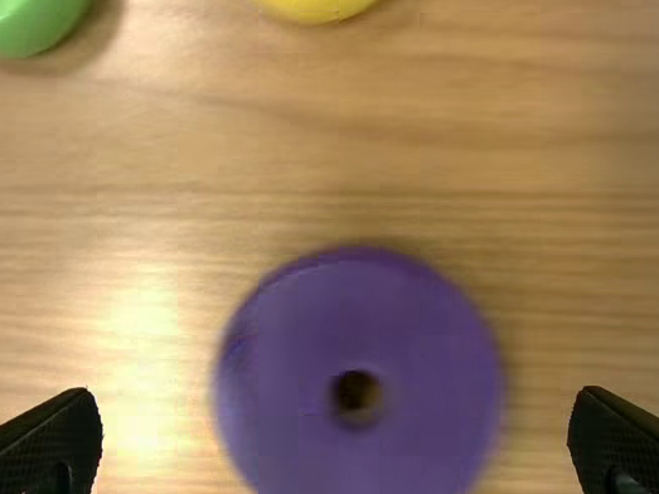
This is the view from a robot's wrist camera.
1. The spot at column 237, row 384 or the spot at column 69, row 159: which one is farther away from the camera?
spot at column 69, row 159
2. For this image, determine the depth of the spot at column 343, row 49. In centimeters, please.
14.1
3. Is the spot at column 24, row 146 nearer the camera than the spot at column 299, row 440, or is it the reverse?
spot at column 299, row 440
4. Depth reading at the spot at column 416, row 255? In centimeters, please.
14.2
